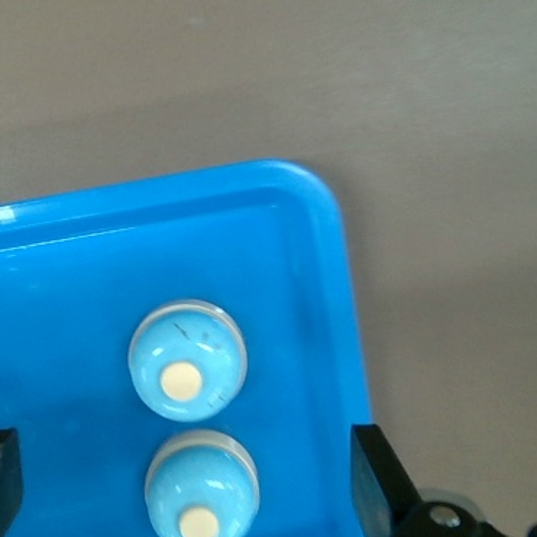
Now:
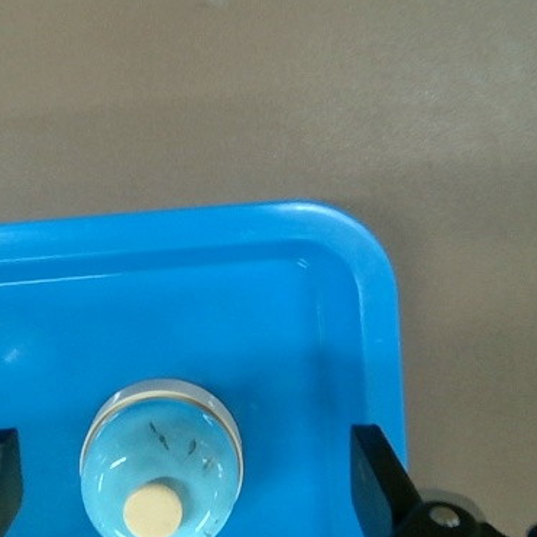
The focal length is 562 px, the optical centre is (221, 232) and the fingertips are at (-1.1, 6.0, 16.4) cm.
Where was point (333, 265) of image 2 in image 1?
[297, 208]
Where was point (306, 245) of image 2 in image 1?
[276, 192]
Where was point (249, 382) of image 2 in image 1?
[246, 305]
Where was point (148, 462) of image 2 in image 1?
[176, 348]
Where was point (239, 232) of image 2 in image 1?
[226, 187]
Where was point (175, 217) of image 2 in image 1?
[180, 179]
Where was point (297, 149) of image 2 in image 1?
[266, 125]
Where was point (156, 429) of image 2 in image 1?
[179, 326]
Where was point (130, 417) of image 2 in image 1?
[161, 323]
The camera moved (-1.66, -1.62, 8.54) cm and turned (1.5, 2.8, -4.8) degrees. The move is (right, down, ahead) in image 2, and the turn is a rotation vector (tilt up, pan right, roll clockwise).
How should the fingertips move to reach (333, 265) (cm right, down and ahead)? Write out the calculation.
In image 1: (297, 208)
Lens distortion: small
Without the rotation = (297, 208) rotated by (-1.5, -2.8, 4.8) degrees = (270, 228)
Shift in x = 270 - 333 = -63 px
Pixels from centre = 270 - 221 = 49 px
Depth = (focal length × move right - pixels from centre × move ahead) / shift = (562 × (-1.66) - 49 × 8.54) / (-63) = (-932.92 - 418.46) / (-63) = -1351.38 / (-63) = 21.5 cm
Right of the camera = (x - centre x) × depth / focal length = (333 - 221) × 21.5 / 562 = 4.3 cm
Down from the camera = (y - centre y) × depth / focal length = (265 - 232) × 21.5 / 562 = 1.3 cm
Offset = (right, down, depth) - fingertips = (4.3, 1.3, 21.5) - (-1.1, 6.0, 16.4) = (5.4, -4.7, 5.1) cm
Between the fingers? no
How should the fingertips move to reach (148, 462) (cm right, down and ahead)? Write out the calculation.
In image 1: (176, 348)
Lens distortion: small
Without the rotation = (176, 348) rotated by (-1.5, -2.8, 4.8) degrees = (138, 359)
Shift in y = 359 - 462 = -103 px
Pixels from centre = 359 - 232 = 127 px
Depth = (focal length × move down - pixels from centre × move ahead) / shift = (562 × (-1.62) - 127 × 8.54) / (-103) = (-910.44 - 1084.58) / (-103) = -1995.02 / (-103) = 19.4 cm
Right of the camera = (x - centre x) × depth / focal length = (148 - 221) × 19.4 / 562 = -2.5 cm
Down from the camera = (y - centre y) × depth / focal length = (462 - 232) × 19.4 / 562 = 7.9 cm
Offset = (right, down, depth) - fingertips = (-2.5, 7.9, 19.4) - (-1.1, 6.0, 16.4) = (-1.4, 1.9, 3.0) cm
Between the fingers? no
